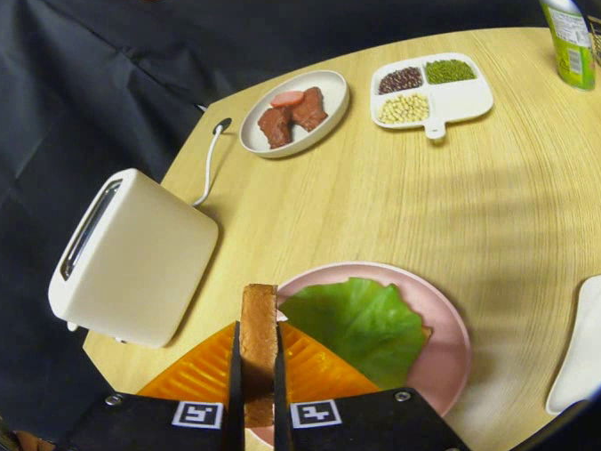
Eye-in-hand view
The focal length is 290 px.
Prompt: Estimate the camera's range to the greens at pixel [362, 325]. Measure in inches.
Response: 8.4 in.

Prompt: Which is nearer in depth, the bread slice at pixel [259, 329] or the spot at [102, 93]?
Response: The bread slice at pixel [259, 329].

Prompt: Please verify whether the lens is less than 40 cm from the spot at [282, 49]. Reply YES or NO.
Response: NO.

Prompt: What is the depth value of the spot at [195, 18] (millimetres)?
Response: 593 mm.

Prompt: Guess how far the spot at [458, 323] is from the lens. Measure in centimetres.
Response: 16.9 cm.

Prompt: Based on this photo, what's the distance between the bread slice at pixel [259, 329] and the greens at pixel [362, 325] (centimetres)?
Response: 12.3 cm.

